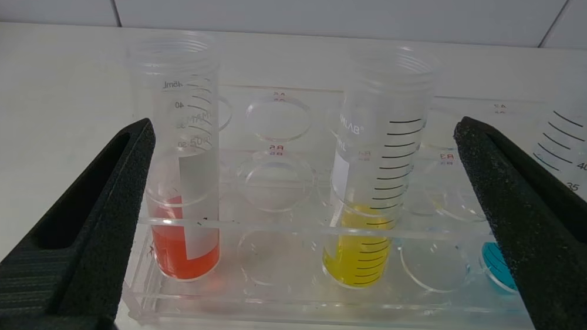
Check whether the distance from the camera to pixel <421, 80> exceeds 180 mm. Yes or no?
Yes.

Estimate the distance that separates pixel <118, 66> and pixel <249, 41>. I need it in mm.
114 mm.

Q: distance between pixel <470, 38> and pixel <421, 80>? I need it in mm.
101 mm.

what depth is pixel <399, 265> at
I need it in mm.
207 mm.

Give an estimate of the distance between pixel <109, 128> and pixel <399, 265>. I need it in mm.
209 mm.

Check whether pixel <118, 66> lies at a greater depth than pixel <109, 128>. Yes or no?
Yes.

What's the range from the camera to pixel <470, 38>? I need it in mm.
363 mm.

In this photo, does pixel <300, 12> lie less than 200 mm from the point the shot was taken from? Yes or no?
No.

